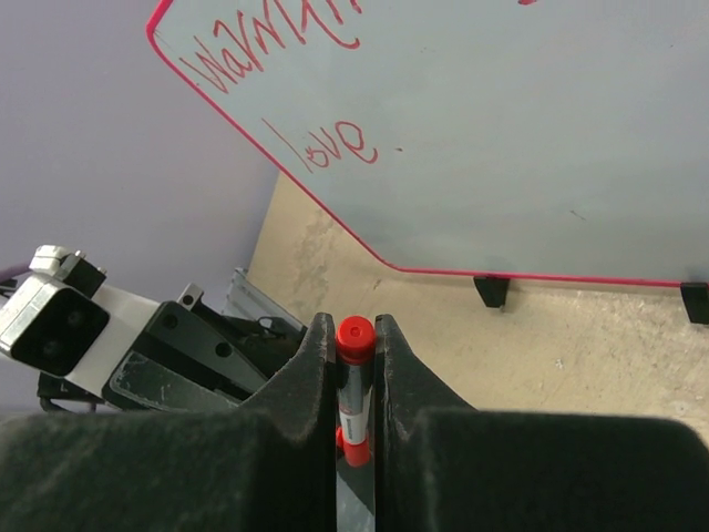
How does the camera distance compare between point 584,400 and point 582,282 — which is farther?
point 582,282

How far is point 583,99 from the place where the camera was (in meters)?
0.205

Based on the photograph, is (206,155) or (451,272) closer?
(451,272)

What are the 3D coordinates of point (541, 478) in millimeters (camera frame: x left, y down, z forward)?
(-13, 14, 32)

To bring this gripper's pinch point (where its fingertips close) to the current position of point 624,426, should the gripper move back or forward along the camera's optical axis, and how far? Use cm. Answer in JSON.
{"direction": "back", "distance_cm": 11.4}

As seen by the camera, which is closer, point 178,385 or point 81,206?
point 178,385

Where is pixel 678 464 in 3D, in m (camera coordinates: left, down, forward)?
(-0.022, 0.014, 0.032)

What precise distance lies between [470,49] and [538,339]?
233mm

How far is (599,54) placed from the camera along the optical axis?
0.184 meters

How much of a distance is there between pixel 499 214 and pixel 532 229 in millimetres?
23

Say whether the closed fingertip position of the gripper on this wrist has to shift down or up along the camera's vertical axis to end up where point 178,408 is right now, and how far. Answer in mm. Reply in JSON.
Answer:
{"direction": "down", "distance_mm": 47}

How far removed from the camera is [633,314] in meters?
0.315

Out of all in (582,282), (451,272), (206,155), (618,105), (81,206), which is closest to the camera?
(618,105)

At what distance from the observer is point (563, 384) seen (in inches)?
13.48

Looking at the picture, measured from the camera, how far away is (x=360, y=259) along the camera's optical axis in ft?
1.879

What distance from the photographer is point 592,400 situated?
0.323m

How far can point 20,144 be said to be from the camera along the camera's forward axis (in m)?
0.637

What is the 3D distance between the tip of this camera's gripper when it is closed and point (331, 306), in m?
0.451

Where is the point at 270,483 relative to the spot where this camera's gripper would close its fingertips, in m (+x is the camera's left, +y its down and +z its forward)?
(0.006, -0.013, -0.114)

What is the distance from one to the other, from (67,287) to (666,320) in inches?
13.66

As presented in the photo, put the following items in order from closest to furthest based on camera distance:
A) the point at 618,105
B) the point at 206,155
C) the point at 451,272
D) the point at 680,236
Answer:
the point at 618,105 → the point at 680,236 → the point at 451,272 → the point at 206,155

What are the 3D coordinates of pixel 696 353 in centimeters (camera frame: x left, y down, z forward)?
(-20.5, 5.2, 28.1)

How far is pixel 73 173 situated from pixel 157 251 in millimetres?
160

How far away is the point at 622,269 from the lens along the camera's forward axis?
29.5cm

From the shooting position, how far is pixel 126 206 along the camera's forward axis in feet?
2.370

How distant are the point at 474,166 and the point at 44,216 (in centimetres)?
63.4

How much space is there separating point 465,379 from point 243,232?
1.726ft
